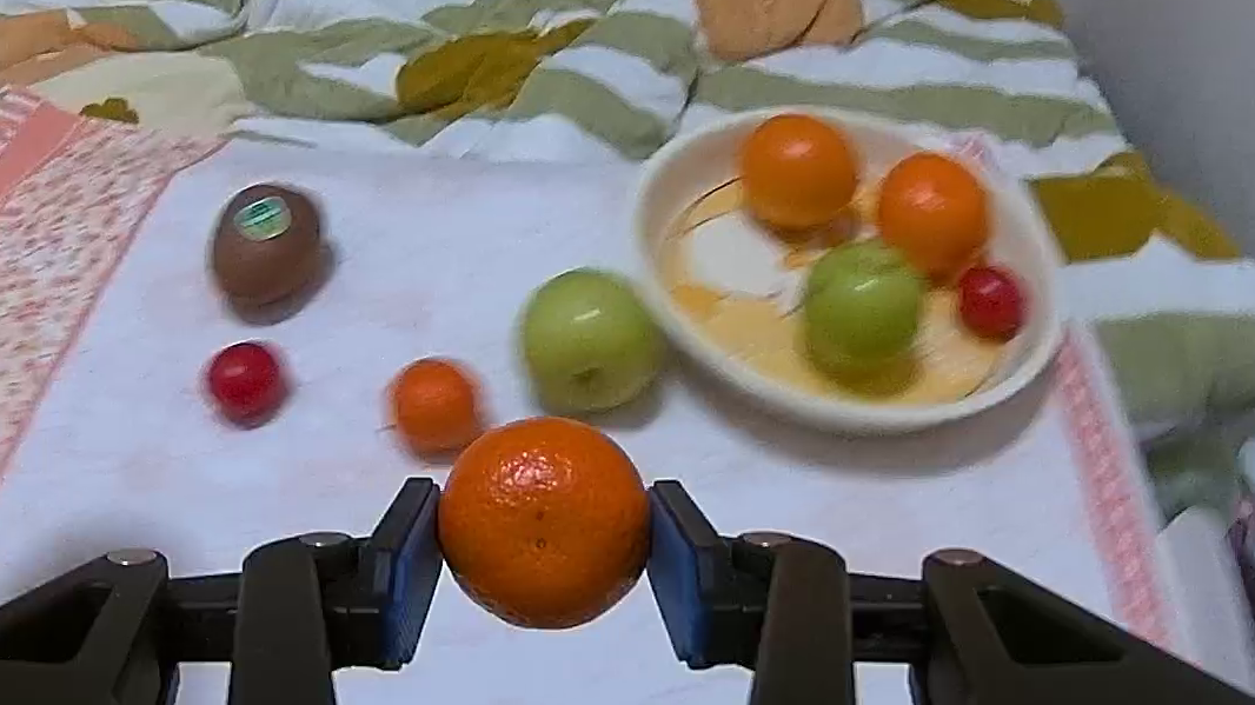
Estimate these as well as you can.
1. Sweeping your eyes across from the left edge, would the cream bowl near column 1033, row 346 be seen after or before the midpoint?
After.
2. If a pointer landed on the red fruit near column 244, row 379 when it was meant for the green apple, which direction would correct it, left or right?
Right.
3. To place a cup beside the green apple on the side away from the kiwi, should it go right or left of the green apple in the image?
Right.
4. Measuring sideways from the red fruit near column 244, row 379, which edge of the frame, right or left, could a ruler reach in the shortest distance?
Left.
